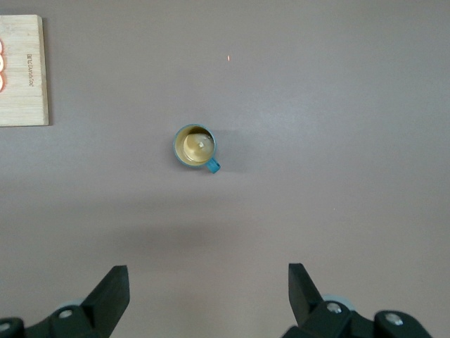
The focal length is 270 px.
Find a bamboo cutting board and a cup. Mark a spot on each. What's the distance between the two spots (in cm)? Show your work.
Bamboo cutting board: pixel (24, 107), depth ≈ 61.3 cm
Cup: pixel (194, 142), depth ≈ 62.1 cm
Gap across the image ≈ 39.5 cm
Depth gap = 62.1 - 61.3 = 0.8 cm
Distance = √(gap across the image² + depth gap²) = √(39.5² + 0.8²) = 39.5 cm
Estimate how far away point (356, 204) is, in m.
0.62
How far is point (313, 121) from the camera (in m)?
0.61
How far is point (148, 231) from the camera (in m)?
0.64
